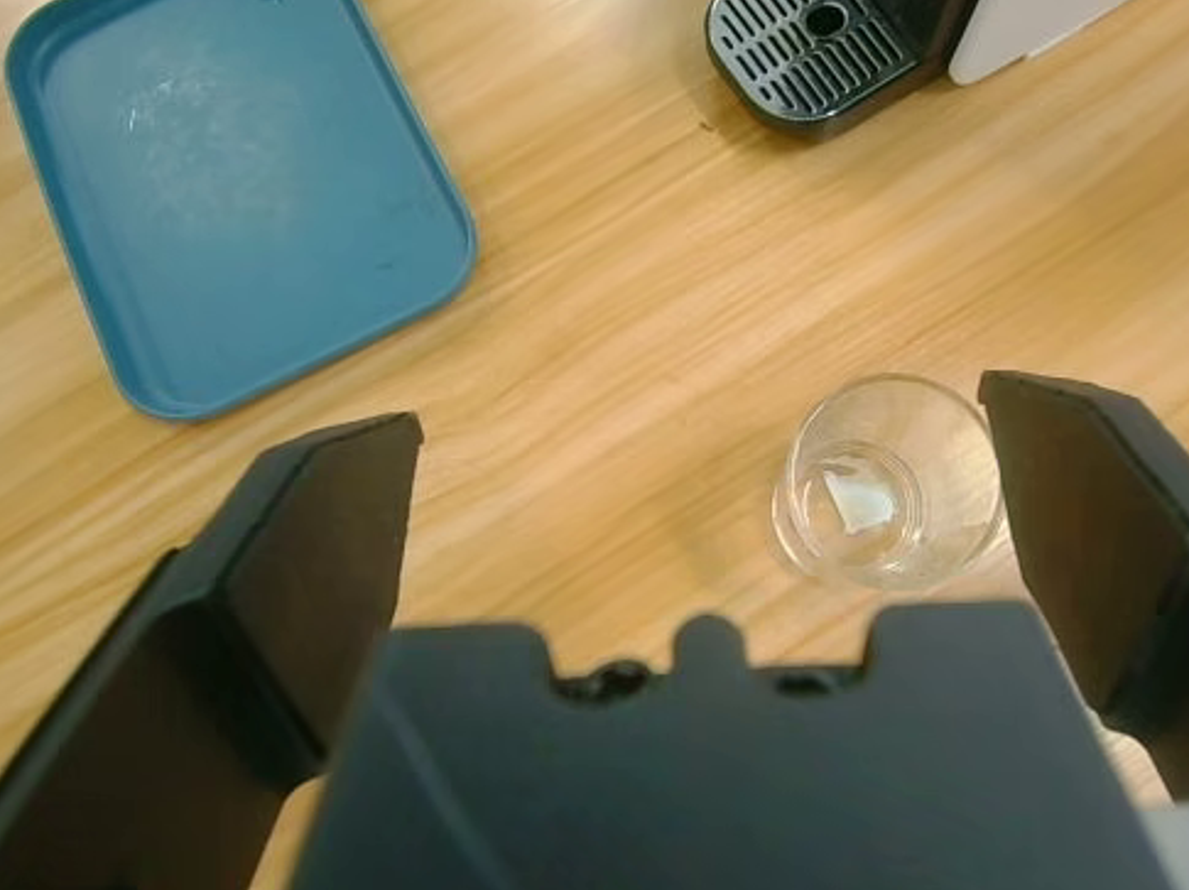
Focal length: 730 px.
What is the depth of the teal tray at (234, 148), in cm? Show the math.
Physical size ≈ 17.3 cm
Edge pixels: (62, 243), (400, 81)
Size in the image = √((400 − 62)² + (243 − 81)²) = 375 px
Depth = focal length × physical size ÷ size in the image = 730 × 17.3 ÷ 375 = 33.7 cm
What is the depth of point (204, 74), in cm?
35.4
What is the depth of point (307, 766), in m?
0.086
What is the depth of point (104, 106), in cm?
35.1
